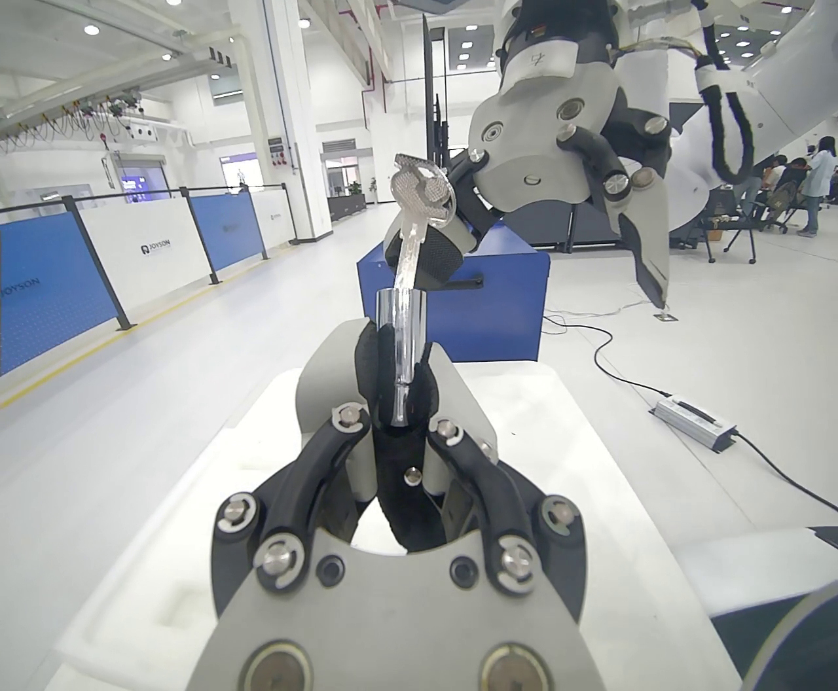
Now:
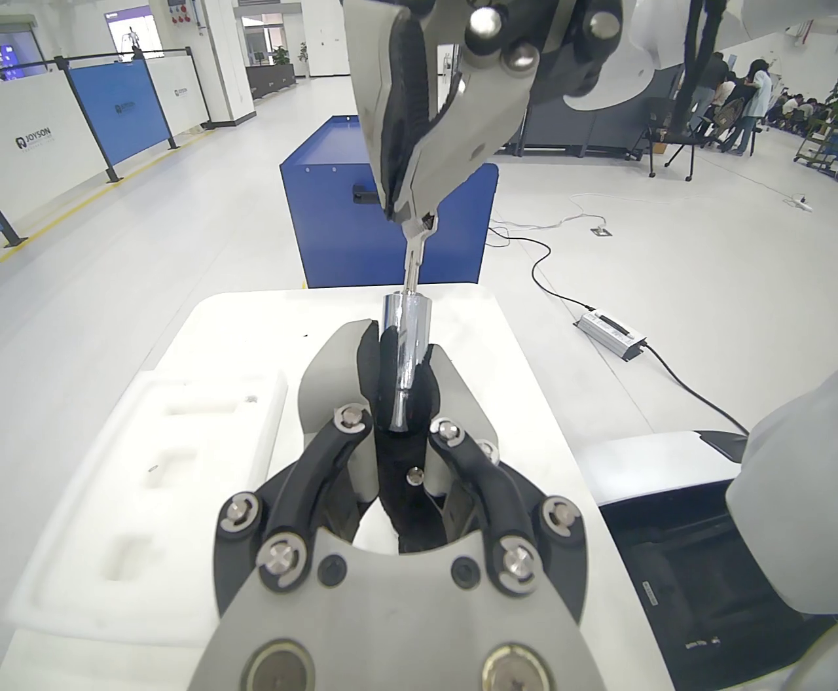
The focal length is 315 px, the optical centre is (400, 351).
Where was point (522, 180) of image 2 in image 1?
[574, 273]
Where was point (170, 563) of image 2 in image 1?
hidden
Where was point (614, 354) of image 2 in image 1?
[702, 445]
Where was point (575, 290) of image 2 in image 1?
[645, 376]
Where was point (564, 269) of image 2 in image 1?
[630, 355]
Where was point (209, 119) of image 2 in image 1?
[296, 237]
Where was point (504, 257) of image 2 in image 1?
[563, 343]
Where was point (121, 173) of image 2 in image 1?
[221, 277]
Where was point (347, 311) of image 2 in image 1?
hidden
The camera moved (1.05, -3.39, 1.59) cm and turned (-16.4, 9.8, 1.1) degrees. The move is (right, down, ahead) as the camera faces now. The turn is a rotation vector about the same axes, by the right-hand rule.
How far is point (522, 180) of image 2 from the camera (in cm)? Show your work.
In image 1: (574, 273)
Lens distortion: small
Corrected for the turn = (574, 273) rotated by (16.4, -9.8, -1.1) degrees = (522, 175)
Shift in y = 175 - 180 = -5 px, too small to triangulate
Depth ≈ 308.5 cm
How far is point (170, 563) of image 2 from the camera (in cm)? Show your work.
In image 1: hidden, so can't triangulate
Depth ≈ 26.9 cm
